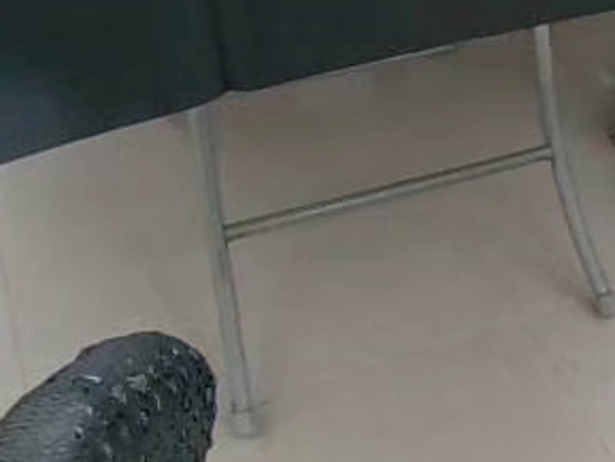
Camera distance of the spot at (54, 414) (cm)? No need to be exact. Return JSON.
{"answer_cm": 8}
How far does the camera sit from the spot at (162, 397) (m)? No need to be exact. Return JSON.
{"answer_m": 0.09}
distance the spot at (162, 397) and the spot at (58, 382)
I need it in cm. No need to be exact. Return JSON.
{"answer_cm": 1}
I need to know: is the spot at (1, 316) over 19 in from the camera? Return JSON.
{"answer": true}
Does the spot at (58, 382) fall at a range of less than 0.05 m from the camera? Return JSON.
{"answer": false}
